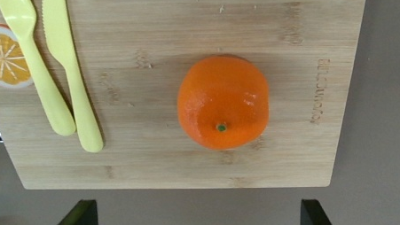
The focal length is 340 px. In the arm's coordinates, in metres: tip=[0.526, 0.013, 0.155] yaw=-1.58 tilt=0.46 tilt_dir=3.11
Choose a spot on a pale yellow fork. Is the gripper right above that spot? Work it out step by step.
Pale yellow fork: pixel (25, 42)
Spot straight below the gripper: (208, 91)
Offset right in the image ≈ -0.148 m
Offset up in the image ≈ 0.022 m
Image right, in the arm's axes = (cos(yaw), sin(yaw)) = (cos(-1.58), sin(-1.58)) = (-0.009, -1.000)
Image up, in the arm's axes = (-sin(yaw), cos(yaw)) = (1.000, -0.009)
Move = offset right · image right + offset up · image up = -0.148 · (-0.009, -1.000) + 0.022 · (1.000, -0.009) = (0.023, 0.148) m
Target = tip + move = (0.526, 0.013) + (0.023, 0.148) = (0.549, 0.161) m
Distance to move = √(0.023² + 0.148²) = 0.150 m
Lined up (within 0.02 m)? 0.150 ≥ 0.02, so no
